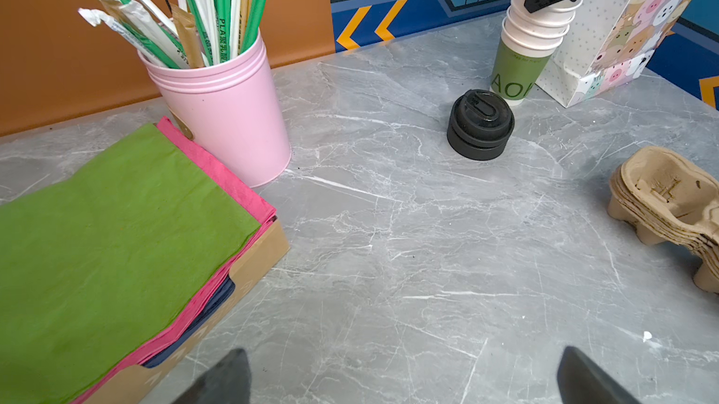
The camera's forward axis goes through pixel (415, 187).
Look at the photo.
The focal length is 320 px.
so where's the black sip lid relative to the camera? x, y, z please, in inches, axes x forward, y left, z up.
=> (16.9, -4.0, 3.1)
